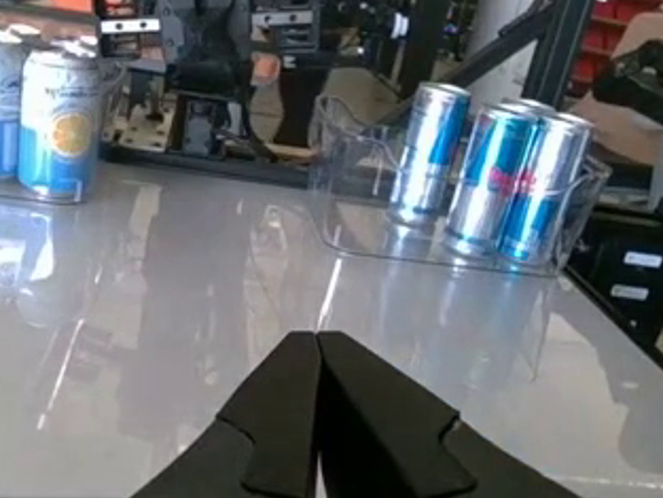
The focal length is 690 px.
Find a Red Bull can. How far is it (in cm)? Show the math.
Position in the image: (507, 123)
Opposite edges: (462, 172), (517, 188)
Size in pixels = sqrt((517 - 462)**2 + (188 - 172)**2) = 57 px
True size ~ 5.3 cm
Distance = focal length * true size / size in pixels = 690 * 5.3 / 57 = 64.2 cm
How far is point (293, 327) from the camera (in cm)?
45.8
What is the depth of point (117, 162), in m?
0.734
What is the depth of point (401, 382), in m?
0.085
